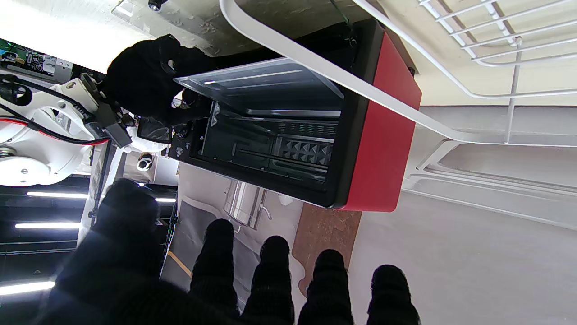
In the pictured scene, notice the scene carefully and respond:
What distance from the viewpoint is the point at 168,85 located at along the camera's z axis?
0.351 metres

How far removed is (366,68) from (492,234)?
36.2 cm

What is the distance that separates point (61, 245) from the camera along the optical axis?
3247 millimetres

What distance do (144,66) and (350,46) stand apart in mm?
265

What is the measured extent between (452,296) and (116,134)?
1.831ft

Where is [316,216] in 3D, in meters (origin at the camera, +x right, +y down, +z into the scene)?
(0.094, 0.113, 0.574)

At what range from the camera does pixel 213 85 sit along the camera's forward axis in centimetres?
34.0

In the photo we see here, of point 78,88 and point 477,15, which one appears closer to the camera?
point 477,15

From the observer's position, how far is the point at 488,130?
15.49 inches

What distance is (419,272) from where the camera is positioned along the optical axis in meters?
0.437

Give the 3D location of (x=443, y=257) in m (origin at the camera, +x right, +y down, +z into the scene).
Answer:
(0.286, 0.153, 0.417)

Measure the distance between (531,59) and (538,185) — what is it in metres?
0.223

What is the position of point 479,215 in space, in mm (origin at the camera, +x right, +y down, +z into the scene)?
(328, 77, 393)

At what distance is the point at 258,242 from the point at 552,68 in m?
0.646

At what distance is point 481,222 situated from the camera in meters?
0.390

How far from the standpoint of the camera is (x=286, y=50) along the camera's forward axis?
0.455ft

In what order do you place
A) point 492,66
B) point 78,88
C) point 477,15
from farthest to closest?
point 78,88 → point 492,66 → point 477,15

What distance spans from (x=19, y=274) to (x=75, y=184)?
120.3 centimetres

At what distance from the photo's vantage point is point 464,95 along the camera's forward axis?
372mm

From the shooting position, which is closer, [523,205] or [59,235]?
[523,205]

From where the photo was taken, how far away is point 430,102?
42.3cm

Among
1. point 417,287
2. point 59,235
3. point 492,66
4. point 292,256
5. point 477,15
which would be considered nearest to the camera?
point 477,15

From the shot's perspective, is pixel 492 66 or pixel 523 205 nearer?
pixel 492 66
